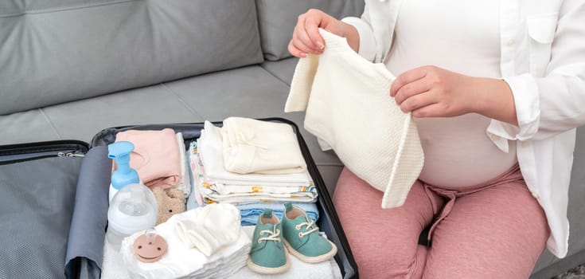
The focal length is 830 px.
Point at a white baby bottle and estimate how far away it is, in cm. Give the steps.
Location: (130, 213)
Edges: (109, 243), (147, 187)
Size in pixels = sqrt((147 - 109)^2 + (243 - 187)^2) = 68 px
Real size ≈ 10.9 cm
Depth = focal length * real size / size in pixels = 830 * 10.9 / 68 = 133.0 cm
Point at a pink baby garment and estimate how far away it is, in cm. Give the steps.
Location: (154, 156)
Edges: (134, 130), (175, 185)
Size in pixels = sqrt((175 - 134)^2 + (185 - 130)^2) = 69 px
Real size ≈ 12.7 cm
Depth = focal length * real size / size in pixels = 830 * 12.7 / 69 = 152.8 cm
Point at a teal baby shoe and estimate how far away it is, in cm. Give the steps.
Location: (268, 246)
Edges: (267, 208), (269, 273)
Size in pixels = sqrt((269 - 267)^2 + (273 - 208)^2) = 65 px
Real size ≈ 10.6 cm
Depth = focal length * real size / size in pixels = 830 * 10.6 / 65 = 135.4 cm
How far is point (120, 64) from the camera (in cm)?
194.4
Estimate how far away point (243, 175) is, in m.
1.48
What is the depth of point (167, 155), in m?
1.53
